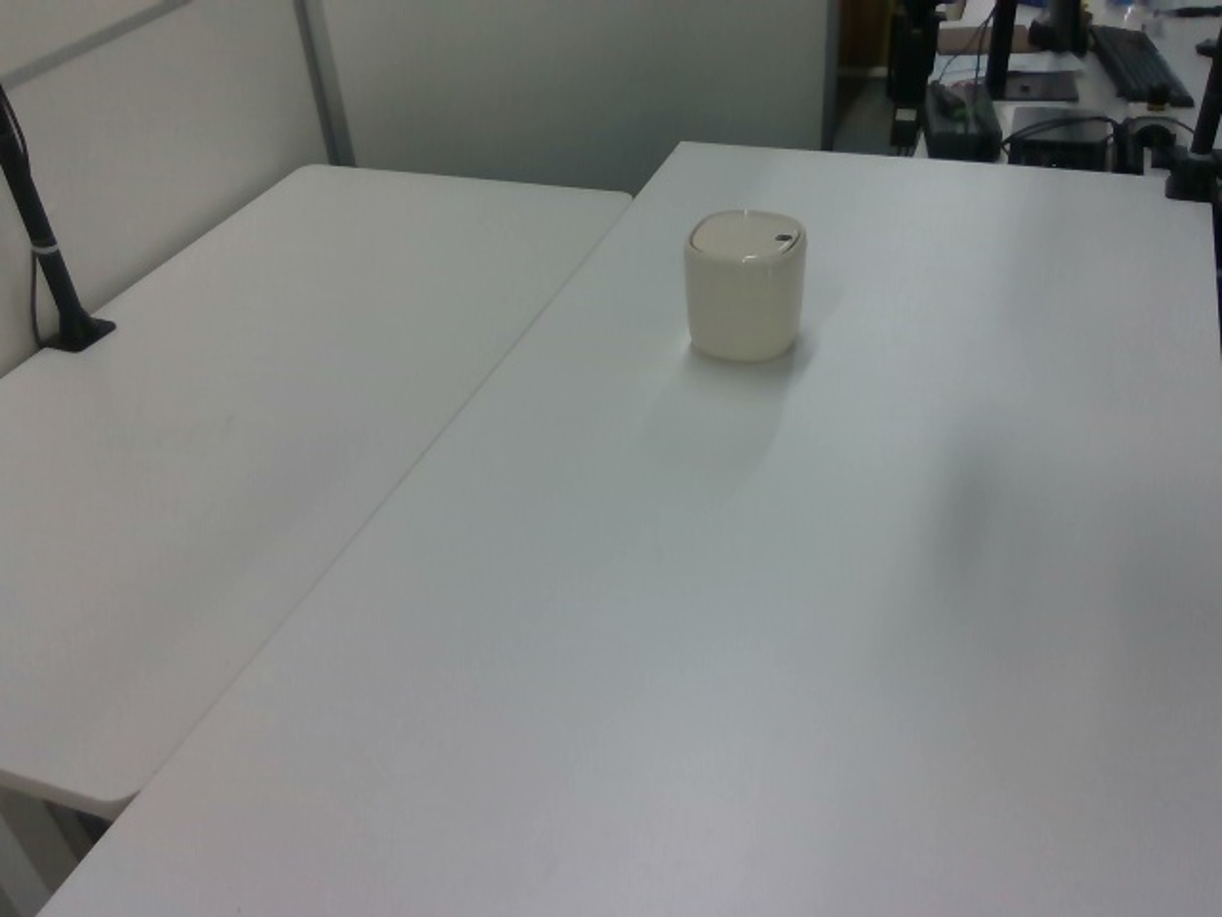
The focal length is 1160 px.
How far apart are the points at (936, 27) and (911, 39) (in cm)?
5.5
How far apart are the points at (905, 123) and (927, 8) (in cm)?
9.2
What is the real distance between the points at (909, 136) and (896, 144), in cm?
1.6
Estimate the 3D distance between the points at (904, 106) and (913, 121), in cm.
3.2
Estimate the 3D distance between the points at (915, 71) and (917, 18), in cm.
4.7
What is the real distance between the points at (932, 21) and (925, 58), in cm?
7.8
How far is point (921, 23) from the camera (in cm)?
96.1
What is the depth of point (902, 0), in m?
0.957
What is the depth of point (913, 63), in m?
0.950
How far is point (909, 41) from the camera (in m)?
0.942
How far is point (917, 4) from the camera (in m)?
0.953
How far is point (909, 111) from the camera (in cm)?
98.8
